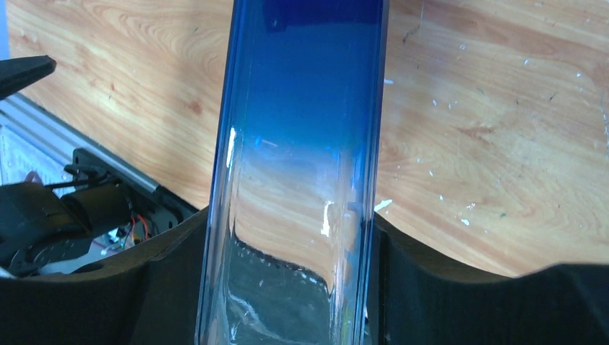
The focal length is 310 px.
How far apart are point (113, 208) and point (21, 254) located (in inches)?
4.08

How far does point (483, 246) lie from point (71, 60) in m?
0.506

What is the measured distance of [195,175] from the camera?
1.158ft

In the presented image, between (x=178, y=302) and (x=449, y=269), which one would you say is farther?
(x=178, y=302)

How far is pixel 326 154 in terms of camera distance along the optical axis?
0.113m

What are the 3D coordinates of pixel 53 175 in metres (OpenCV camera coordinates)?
(-0.391, 0.007, 0.482)

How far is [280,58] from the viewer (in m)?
0.114

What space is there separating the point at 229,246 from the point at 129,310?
0.159 feet

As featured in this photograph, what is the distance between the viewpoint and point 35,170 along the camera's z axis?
0.502m

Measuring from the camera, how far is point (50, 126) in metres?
0.453

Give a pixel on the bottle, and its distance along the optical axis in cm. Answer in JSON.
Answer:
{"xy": [301, 144], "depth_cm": 11.3}

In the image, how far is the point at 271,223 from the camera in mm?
113

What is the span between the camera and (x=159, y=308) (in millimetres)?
80

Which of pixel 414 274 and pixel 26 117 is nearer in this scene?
pixel 414 274

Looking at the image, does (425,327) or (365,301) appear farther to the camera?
(365,301)

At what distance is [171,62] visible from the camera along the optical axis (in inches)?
12.70

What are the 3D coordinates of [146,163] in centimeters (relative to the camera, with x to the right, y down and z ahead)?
(-19.3, -0.9, 38.4)

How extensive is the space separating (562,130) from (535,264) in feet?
0.330
